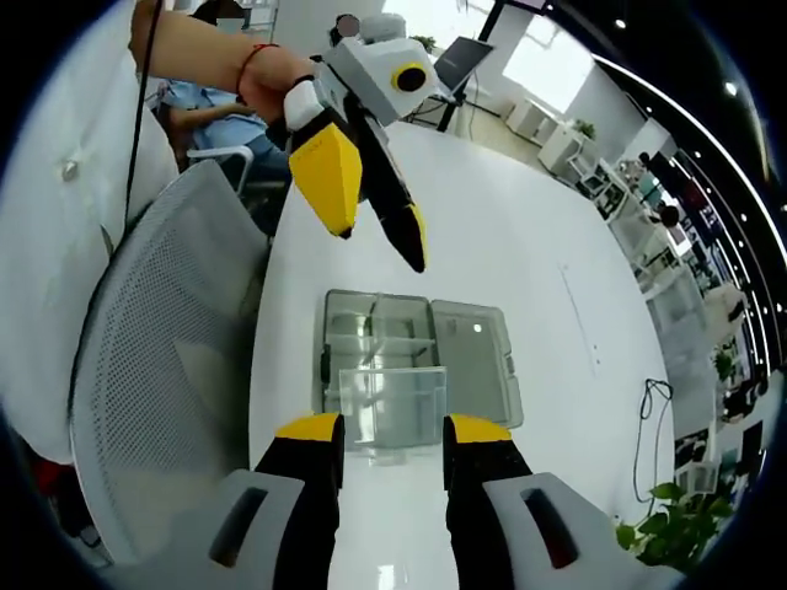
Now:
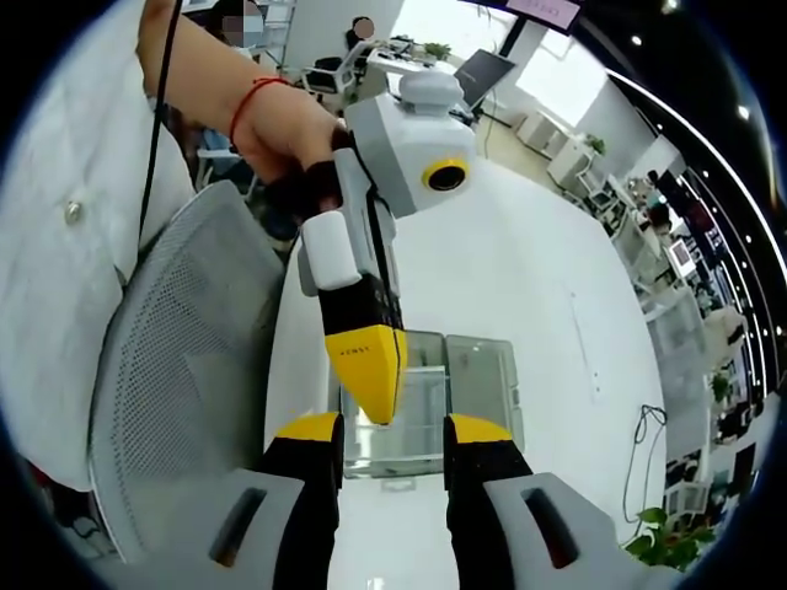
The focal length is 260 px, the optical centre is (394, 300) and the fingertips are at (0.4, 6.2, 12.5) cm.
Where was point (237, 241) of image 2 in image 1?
[223, 219]
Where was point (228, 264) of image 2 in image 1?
[213, 242]
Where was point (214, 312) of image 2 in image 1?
[199, 291]
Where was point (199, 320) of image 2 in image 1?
[185, 295]
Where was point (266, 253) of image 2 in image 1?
[250, 230]
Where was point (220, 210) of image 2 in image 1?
[206, 185]
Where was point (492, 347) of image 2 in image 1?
[481, 314]
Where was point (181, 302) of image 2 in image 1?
[168, 275]
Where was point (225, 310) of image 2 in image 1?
[211, 285]
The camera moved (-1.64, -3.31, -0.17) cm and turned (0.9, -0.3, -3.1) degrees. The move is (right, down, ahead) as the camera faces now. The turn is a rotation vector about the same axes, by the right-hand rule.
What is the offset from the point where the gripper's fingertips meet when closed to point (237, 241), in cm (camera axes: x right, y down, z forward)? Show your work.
Match in image 1: (223, 219)
Lens distortion: too large to triangulate
Depth by eye ≈ 23.6 cm
Right of the camera ≈ -16.7 cm
Down from the camera ≈ -6.3 cm
From the fingertips = (right, down, depth) - fingertips = (-16.7, -6.3, 23.6) - (0.4, 6.2, 12.5) = (-17.1, -12.5, 11.1) cm
Is that point where the fingertips would close? no
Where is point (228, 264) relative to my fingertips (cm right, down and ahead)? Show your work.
Match in image 1: (213, 242)
Lens distortion: too large to triangulate
Depth by eye ≈ 22.8 cm
Right of the camera ≈ -17.2 cm
Down from the camera ≈ -3.7 cm
From the fingertips = (right, down, depth) - fingertips = (-17.2, -3.7, 22.8) - (0.4, 6.2, 12.5) = (-17.6, -9.9, 10.3) cm
Is that point where the fingertips would close? no
